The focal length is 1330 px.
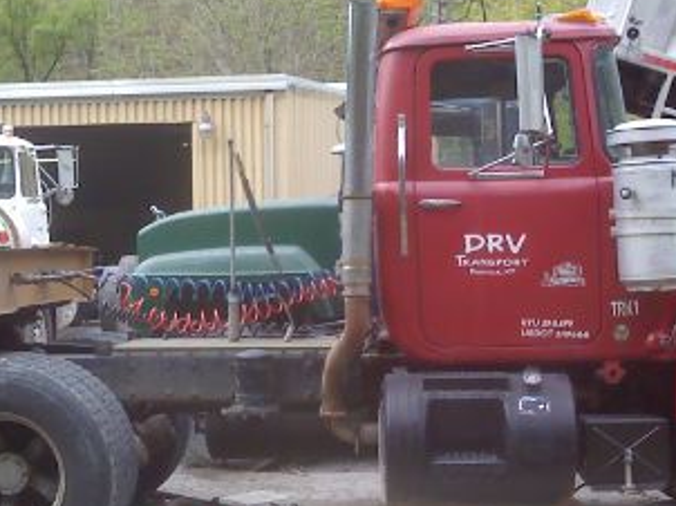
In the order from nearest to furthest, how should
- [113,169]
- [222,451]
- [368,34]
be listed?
1. [368,34]
2. [222,451]
3. [113,169]

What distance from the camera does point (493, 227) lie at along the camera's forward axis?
19.7ft

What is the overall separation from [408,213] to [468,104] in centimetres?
57

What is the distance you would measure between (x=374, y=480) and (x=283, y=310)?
2.06 metres

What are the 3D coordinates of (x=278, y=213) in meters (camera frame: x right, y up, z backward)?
(-0.33, 0.22, -7.54)

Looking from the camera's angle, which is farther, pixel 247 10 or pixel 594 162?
pixel 247 10

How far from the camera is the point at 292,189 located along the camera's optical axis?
1710cm

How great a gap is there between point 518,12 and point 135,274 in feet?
57.1

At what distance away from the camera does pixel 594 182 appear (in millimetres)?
5953

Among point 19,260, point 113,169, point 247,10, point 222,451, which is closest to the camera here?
point 19,260

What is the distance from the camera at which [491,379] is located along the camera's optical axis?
237 inches

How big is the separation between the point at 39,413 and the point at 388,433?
5.01 ft

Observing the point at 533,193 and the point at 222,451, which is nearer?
the point at 533,193

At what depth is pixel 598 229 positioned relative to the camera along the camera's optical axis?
597cm

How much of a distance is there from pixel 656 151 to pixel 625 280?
57 centimetres

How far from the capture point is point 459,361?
6128mm

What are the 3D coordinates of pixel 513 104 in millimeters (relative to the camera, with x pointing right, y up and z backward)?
(785, 663, -6012)

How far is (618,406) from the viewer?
622 cm

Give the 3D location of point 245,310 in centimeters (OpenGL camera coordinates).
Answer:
(-47, -29, -670)

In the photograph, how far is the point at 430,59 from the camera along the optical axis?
19.9 feet

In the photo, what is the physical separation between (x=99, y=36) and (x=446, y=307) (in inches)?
1070

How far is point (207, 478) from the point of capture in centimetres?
852

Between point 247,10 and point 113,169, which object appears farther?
point 247,10
